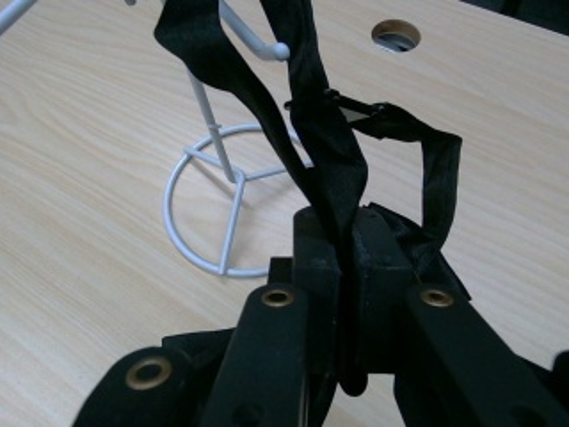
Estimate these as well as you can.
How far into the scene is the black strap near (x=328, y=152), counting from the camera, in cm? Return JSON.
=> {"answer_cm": 9.2}
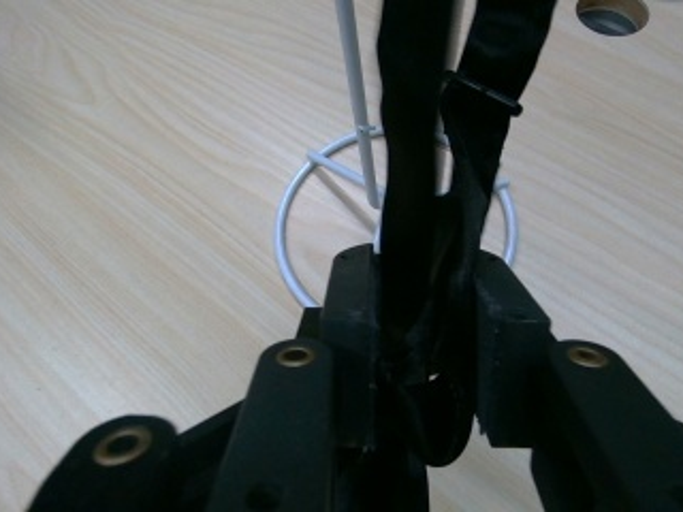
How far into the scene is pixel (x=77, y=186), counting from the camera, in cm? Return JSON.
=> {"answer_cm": 30.8}
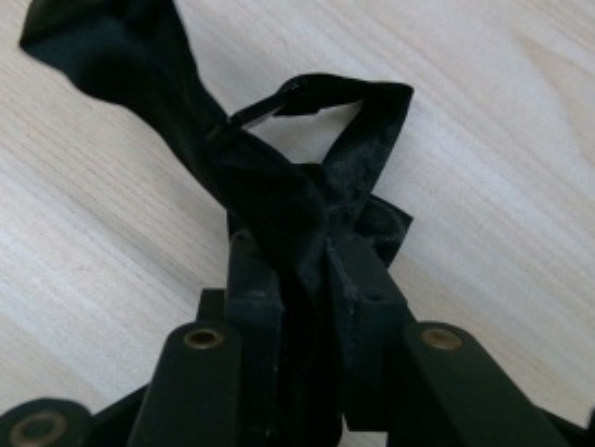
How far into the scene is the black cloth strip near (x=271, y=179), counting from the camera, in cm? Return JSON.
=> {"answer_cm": 9.2}
